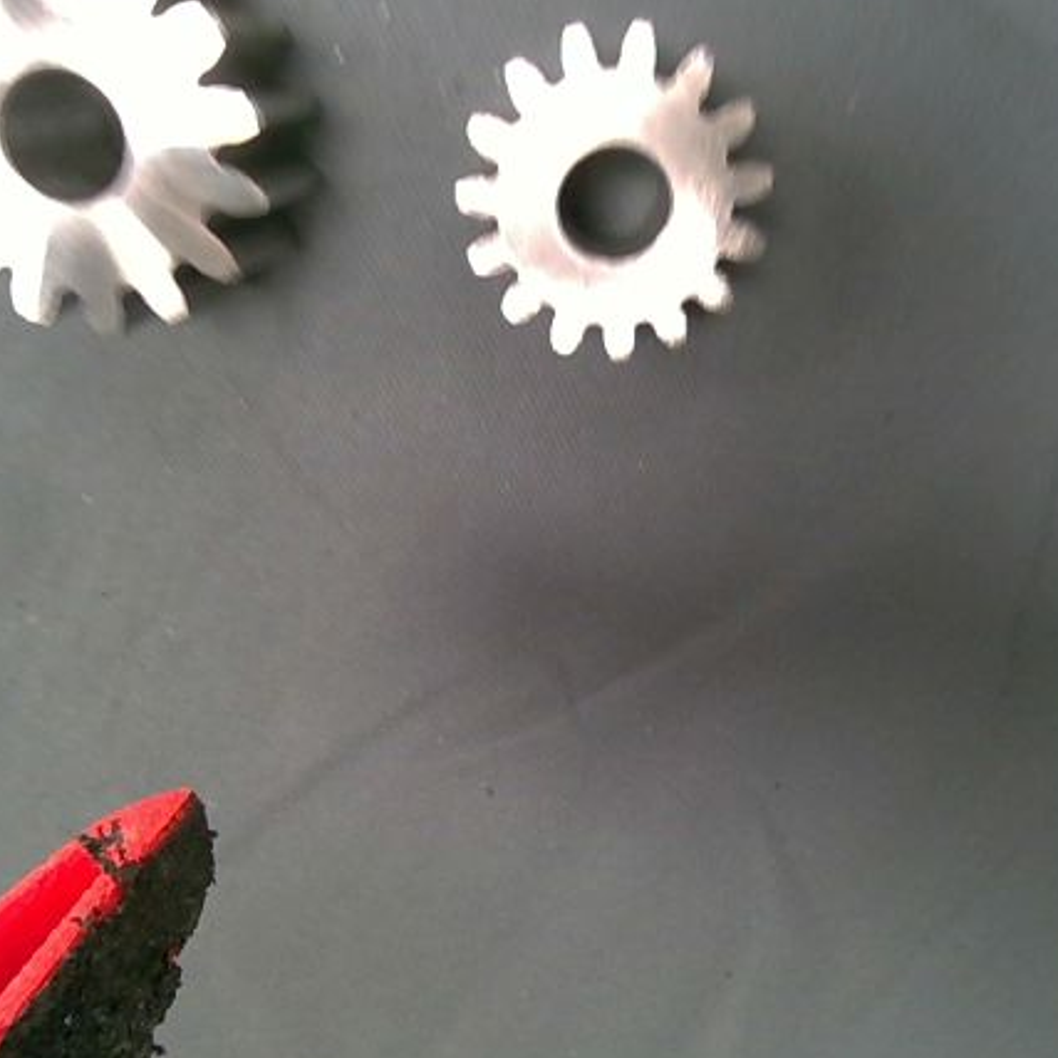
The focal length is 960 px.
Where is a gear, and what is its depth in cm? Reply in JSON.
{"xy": [595, 112], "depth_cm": 12.2}
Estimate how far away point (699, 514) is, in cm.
17.5
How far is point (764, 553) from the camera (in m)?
0.179
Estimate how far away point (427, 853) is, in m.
0.213
